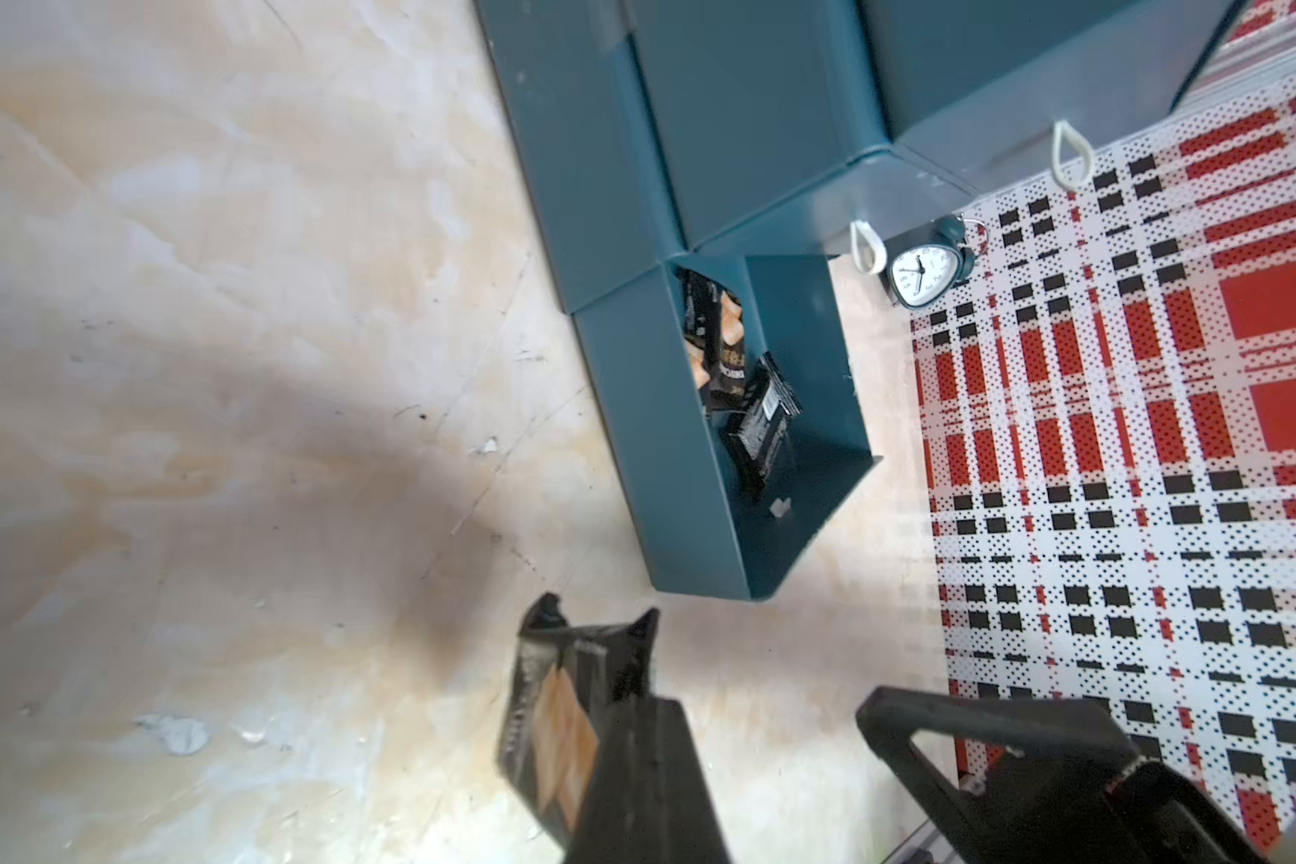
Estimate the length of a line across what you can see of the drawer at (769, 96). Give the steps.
True size ~ 7.2 cm
Edge pixels: (655, 125), (870, 72)
Apparent size = sqrt((870 - 655)**2 + (125 - 72)**2) = 221 px
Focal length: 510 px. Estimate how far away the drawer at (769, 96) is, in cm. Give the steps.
Distance from the camera = focal length * true size / apparent size = 510 * 7.2 / 221 = 16.6 cm
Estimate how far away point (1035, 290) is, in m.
0.676
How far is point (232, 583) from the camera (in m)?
0.142
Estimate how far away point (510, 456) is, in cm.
21.4
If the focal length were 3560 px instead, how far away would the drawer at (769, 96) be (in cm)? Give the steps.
Distance from the camera = focal length * true size / apparent size = 3560 * 7.2 / 221 = 116.0 cm
